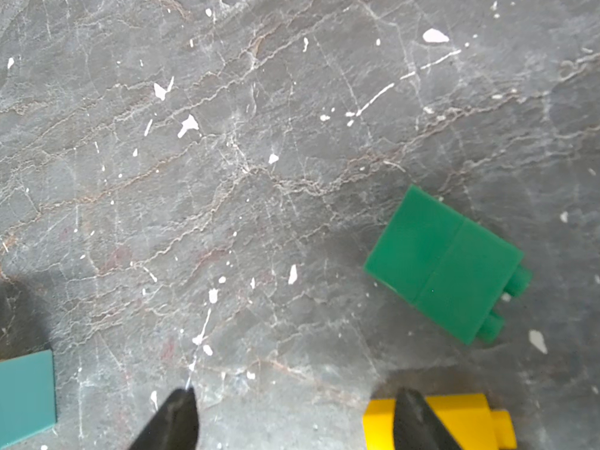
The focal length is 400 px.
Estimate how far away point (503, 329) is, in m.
0.132
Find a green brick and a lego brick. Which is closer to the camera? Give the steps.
Green brick: pixel (449, 265), depth: about 12.6 cm
Lego brick: pixel (12, 410), depth: about 17.2 cm
Comparison: 12.6 < 17.2
Closer: green brick
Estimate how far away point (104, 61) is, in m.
0.208
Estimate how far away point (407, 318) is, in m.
0.142
